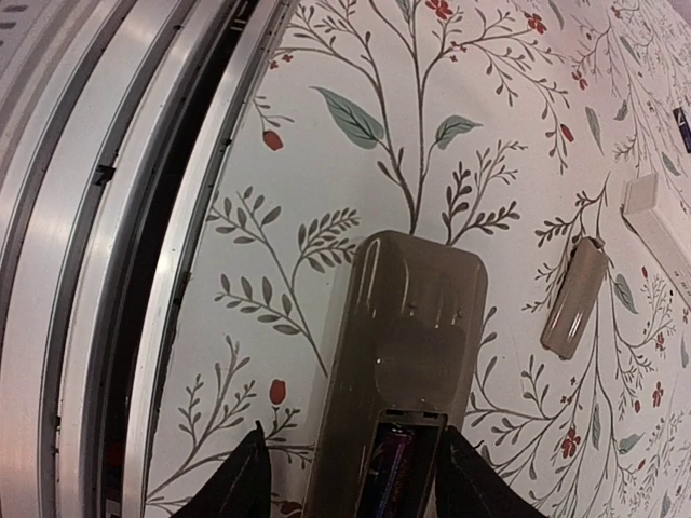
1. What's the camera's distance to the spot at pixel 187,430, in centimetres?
about 10.5 cm
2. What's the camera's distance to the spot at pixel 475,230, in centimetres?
about 14.3 cm
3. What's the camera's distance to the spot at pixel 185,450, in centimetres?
about 10.4 cm
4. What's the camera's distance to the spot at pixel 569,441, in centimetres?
about 14.5 cm
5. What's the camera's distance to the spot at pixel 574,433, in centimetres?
about 14.6 cm
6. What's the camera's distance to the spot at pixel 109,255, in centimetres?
about 10.6 cm
